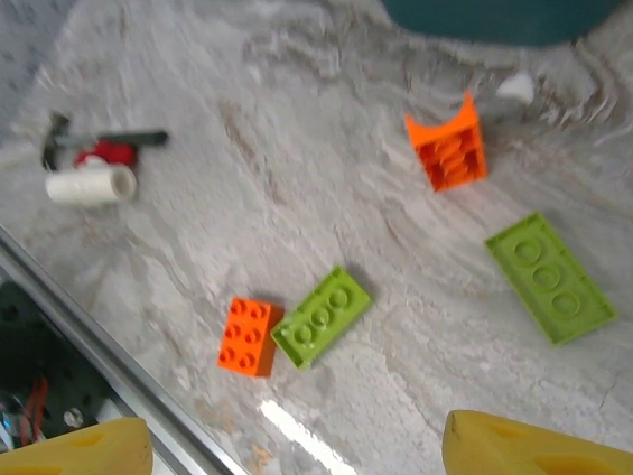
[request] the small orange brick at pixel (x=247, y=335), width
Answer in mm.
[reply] I'd put it at 35 mm.
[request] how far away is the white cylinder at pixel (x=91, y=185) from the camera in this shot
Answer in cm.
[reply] It's 37.6 cm away.
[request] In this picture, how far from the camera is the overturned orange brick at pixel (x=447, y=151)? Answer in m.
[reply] About 0.226 m.
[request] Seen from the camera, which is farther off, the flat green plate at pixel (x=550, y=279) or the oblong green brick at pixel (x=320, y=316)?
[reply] The oblong green brick is the farther one.
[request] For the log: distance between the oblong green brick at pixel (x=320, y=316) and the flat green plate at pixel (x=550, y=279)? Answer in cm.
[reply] About 12.8 cm, straight-line.
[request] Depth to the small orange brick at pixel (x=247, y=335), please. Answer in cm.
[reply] I'd estimate 28.2 cm.
